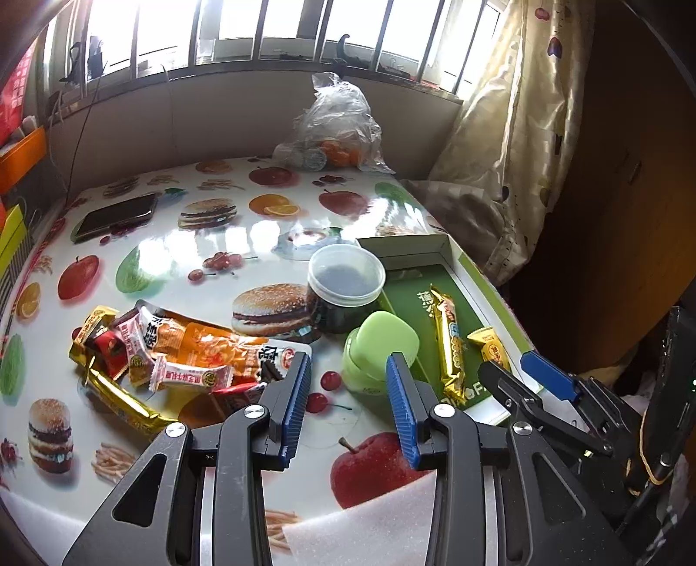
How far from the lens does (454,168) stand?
0.676 meters

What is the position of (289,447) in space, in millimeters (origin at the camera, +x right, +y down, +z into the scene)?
(-17, 47, 71)

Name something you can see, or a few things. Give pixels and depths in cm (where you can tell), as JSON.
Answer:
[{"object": "curtain", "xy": [513, 152], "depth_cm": 50.3}, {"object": "clear-lidded tub", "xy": [346, 282]}, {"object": "phone", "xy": [115, 215]}, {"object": "plastic bag", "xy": [335, 126], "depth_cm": 42.6}, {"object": "long gold snack bar", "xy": [447, 335], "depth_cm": 25.4}, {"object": "light green lidded jar", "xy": [380, 348], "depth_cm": 18.7}]

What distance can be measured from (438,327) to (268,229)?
9.80 inches

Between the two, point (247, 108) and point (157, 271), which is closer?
point (157, 271)

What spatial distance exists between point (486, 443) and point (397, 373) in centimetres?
4.6

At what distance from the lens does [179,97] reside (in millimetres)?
362

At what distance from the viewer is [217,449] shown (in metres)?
0.063

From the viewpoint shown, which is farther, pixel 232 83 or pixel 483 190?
pixel 483 190

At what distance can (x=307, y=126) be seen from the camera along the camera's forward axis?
42.6cm

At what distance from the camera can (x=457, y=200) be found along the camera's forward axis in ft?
2.039

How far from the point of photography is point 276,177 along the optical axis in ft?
1.481

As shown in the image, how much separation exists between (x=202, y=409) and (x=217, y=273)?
156 millimetres

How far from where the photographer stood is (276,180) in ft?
1.460

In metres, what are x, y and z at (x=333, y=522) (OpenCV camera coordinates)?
(-0.009, 0.170, 0.144)

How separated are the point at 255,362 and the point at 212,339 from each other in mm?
47

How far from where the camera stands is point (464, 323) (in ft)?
0.970

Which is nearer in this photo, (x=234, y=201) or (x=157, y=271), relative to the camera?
(x=157, y=271)
